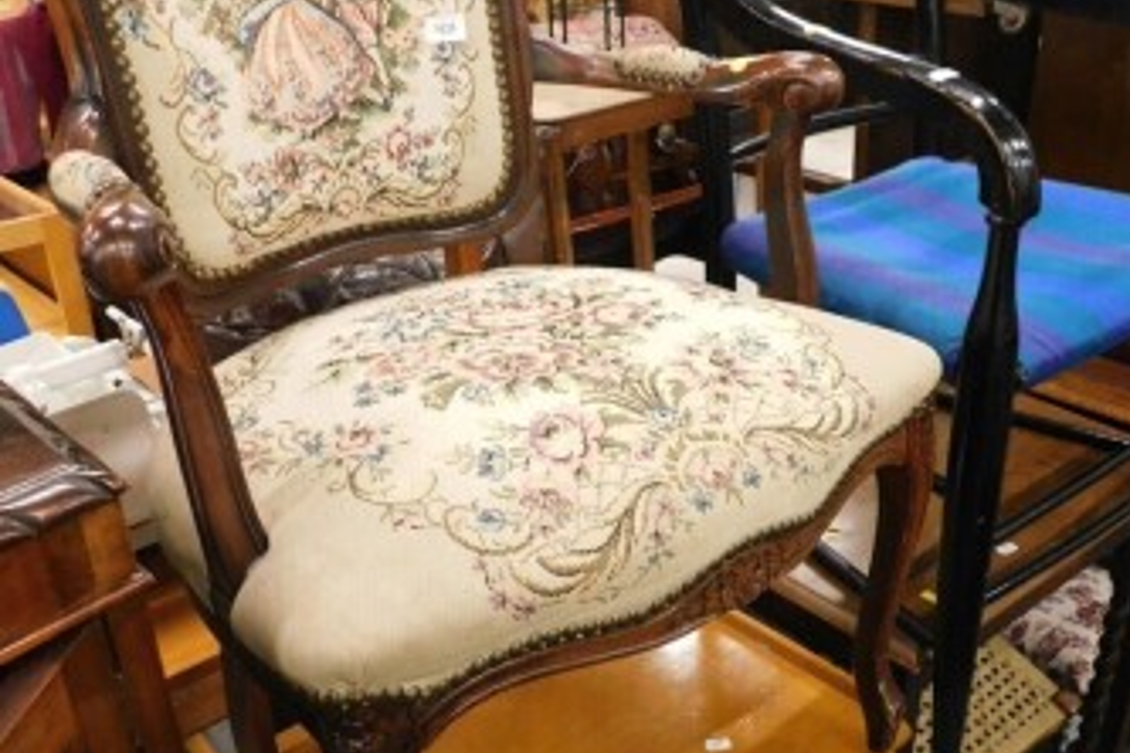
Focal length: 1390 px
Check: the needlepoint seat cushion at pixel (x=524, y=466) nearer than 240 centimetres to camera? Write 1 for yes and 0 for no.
1
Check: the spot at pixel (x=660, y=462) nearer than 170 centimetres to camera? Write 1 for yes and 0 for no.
1
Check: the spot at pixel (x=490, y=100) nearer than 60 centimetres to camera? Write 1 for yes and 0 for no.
0
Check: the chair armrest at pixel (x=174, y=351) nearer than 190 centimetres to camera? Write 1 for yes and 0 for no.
1
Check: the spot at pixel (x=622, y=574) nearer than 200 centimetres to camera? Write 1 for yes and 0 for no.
1
